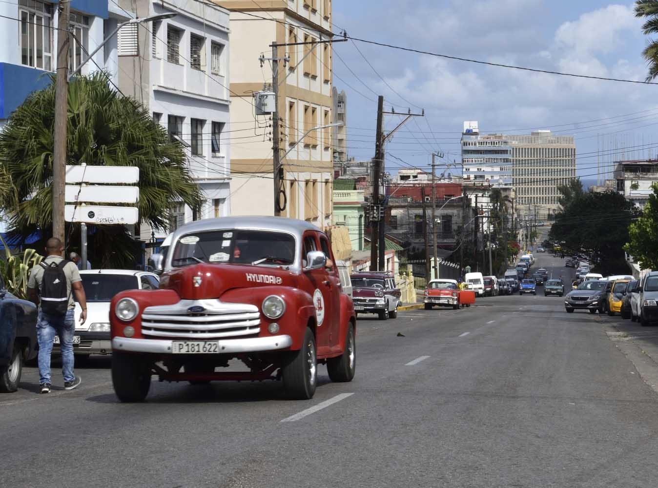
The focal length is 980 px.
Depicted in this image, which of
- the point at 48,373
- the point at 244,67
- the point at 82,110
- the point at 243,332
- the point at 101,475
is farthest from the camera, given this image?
the point at 244,67

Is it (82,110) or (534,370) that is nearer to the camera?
(534,370)

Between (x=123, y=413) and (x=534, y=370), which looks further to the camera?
(x=534, y=370)

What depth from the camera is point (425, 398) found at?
11297 millimetres

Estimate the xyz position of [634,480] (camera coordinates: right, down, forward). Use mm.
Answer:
(2165, 1677, 6918)

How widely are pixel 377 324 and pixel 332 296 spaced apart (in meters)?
22.6

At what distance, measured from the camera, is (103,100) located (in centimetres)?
2391

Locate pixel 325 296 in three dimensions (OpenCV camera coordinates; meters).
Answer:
(-0.04, 0.63, 11.77)

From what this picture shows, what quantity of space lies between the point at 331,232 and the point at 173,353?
152 ft

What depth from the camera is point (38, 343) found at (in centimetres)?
1290

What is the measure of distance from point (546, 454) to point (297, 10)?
45.2 m

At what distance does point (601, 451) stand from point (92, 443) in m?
4.22

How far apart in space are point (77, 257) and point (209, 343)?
9.02 metres

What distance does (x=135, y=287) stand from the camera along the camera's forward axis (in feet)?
58.0

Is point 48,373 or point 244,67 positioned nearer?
point 48,373

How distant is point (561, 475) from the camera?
6992mm

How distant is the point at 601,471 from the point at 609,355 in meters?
13.3

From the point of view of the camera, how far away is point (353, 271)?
64.4m

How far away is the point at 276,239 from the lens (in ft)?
37.6

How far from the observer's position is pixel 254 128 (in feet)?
154

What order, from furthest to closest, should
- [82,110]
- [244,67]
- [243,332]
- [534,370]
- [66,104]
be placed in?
[244,67] → [82,110] → [66,104] → [534,370] → [243,332]

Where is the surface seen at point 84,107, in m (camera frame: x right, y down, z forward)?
(-5.85, -3.27, 23.38)

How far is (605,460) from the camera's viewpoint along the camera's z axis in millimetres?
7613
